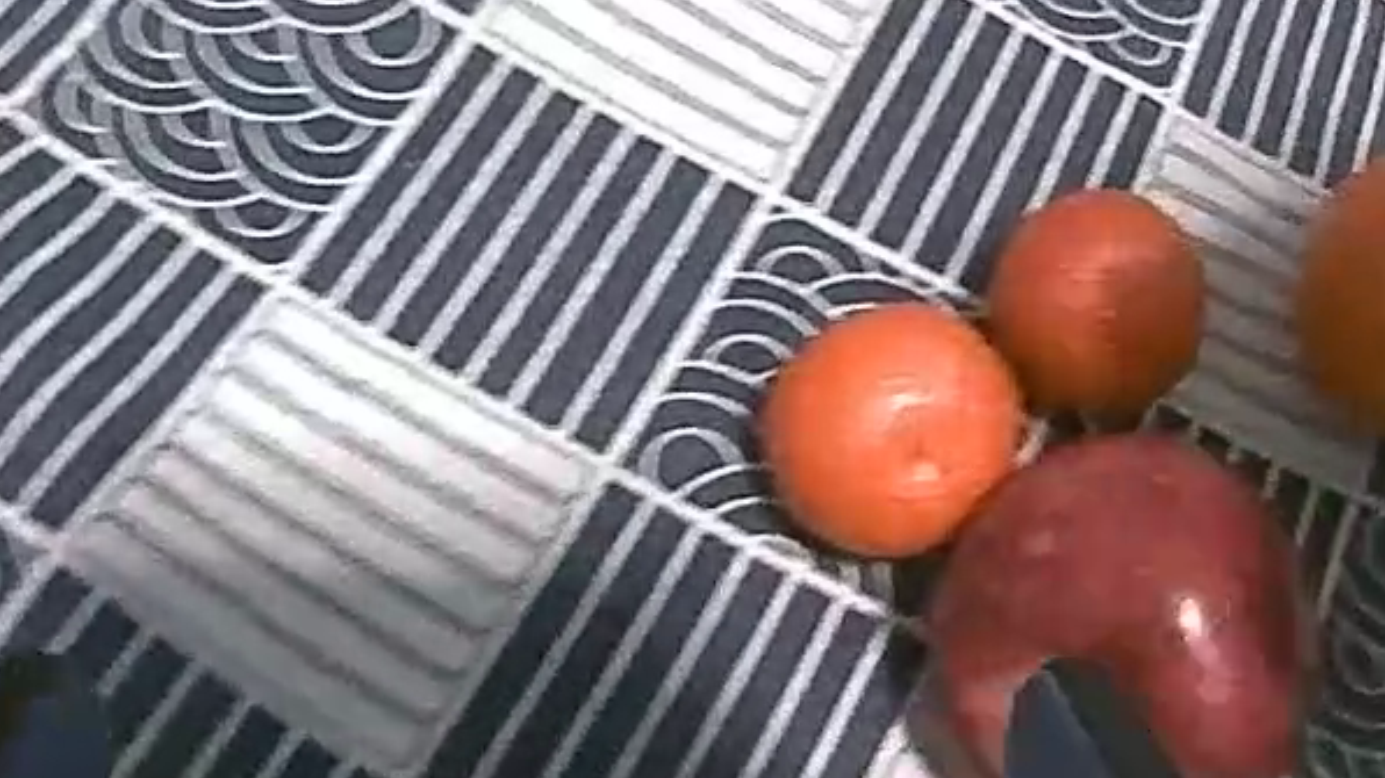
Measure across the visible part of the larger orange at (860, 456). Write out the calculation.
Real span ~ 4.8 cm
Opposite edges: (795, 523), (982, 335)
Span in the image = sqrt((982 - 795)**2 + (523 - 335)**2) = 265 px
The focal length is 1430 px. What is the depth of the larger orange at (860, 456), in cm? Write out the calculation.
Depth = focal length * real span / span in the image = 1430 * 4.8 / 265 = 25.9 cm
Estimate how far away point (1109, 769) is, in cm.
9.2
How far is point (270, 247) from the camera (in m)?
0.287
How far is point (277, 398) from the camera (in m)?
0.271
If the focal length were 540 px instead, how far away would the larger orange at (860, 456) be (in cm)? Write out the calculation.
Depth = focal length * real span / span in the image = 540 * 4.8 / 265 = 9.8 cm
